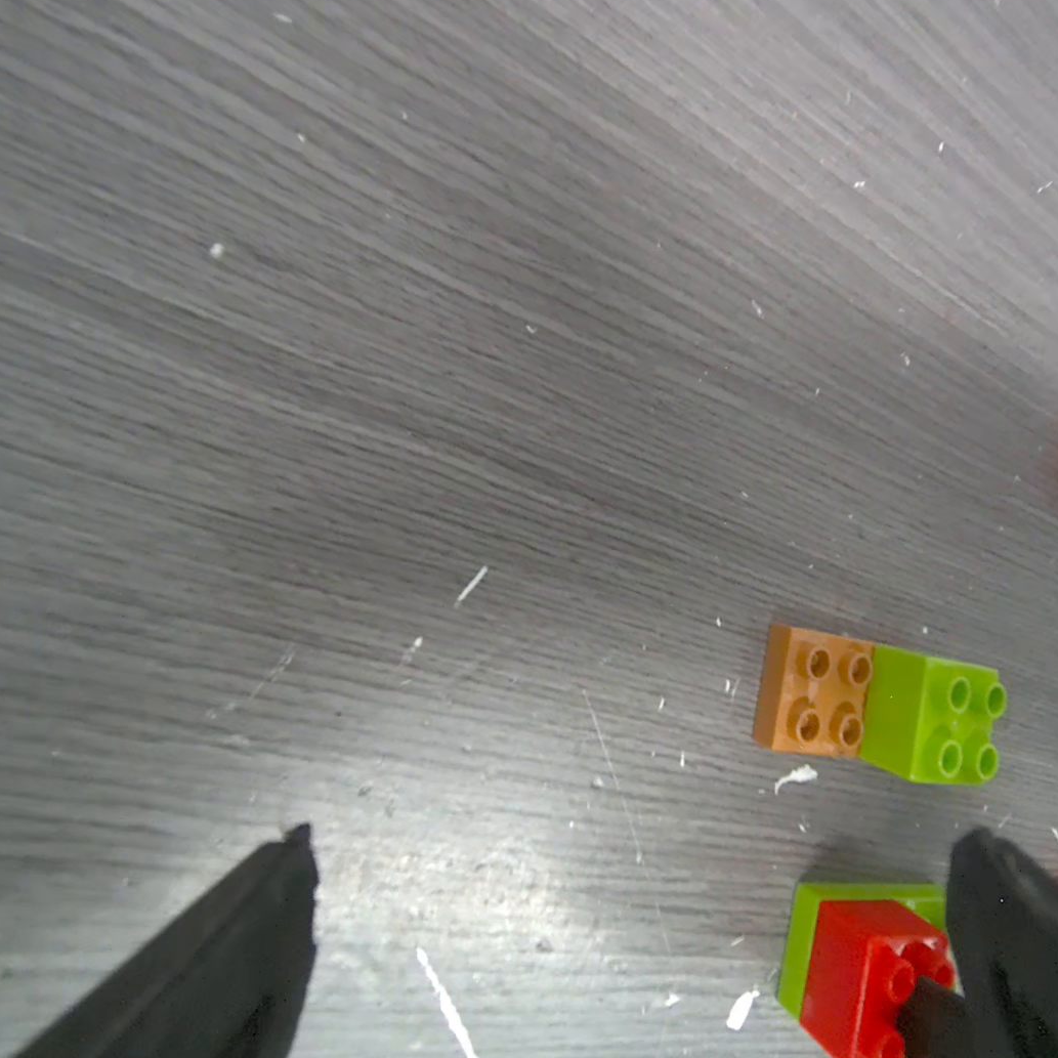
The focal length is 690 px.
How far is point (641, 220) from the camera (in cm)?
17.9
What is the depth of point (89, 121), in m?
0.12
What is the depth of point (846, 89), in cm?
21.3
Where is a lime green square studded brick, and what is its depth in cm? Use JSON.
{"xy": [934, 707], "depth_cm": 18.9}
